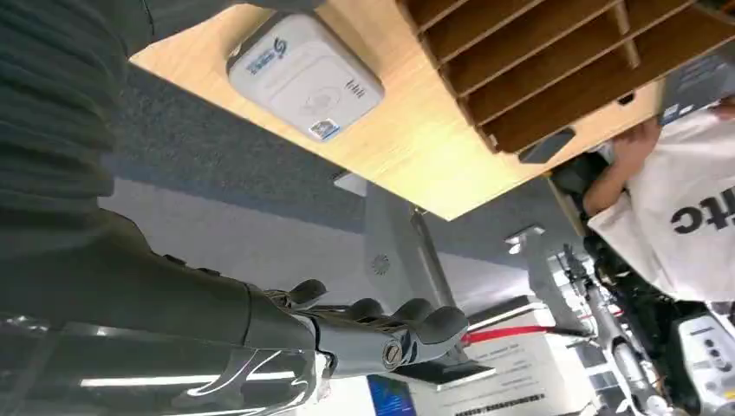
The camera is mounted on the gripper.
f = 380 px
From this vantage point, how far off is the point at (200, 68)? 11.6 in.
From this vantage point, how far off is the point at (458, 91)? 9.6 in.
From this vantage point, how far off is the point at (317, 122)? 13.6 in.
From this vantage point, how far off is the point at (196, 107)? 49.3 in.
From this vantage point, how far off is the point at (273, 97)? 12.0 in.
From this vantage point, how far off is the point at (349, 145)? 17.1 in.
